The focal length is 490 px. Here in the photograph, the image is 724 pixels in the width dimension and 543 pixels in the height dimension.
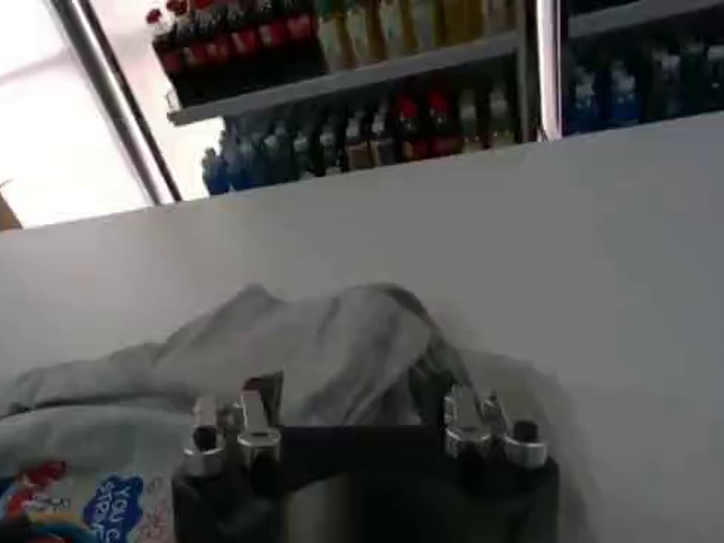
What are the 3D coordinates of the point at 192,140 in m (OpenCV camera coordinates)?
(-0.719, -0.551, 2.039)

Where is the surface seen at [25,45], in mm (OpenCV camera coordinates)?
(-1384, -931, 1939)

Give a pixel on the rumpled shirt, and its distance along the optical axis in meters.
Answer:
(304, 347), 0.289 meters

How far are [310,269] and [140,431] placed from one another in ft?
0.530

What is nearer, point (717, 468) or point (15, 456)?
point (717, 468)

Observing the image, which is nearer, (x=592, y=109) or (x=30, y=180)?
(x=592, y=109)

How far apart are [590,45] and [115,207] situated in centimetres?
212.8

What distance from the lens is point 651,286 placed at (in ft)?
0.903

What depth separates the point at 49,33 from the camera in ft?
6.213

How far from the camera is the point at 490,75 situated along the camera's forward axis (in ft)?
4.241

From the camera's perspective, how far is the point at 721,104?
1084mm

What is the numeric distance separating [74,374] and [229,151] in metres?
1.133

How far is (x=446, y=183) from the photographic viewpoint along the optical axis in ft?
1.406

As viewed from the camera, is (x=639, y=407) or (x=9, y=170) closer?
(x=639, y=407)

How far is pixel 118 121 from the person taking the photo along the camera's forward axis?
2021 mm

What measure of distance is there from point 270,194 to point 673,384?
0.387 meters

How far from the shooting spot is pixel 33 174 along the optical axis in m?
2.325

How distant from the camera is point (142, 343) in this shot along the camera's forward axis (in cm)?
34.1
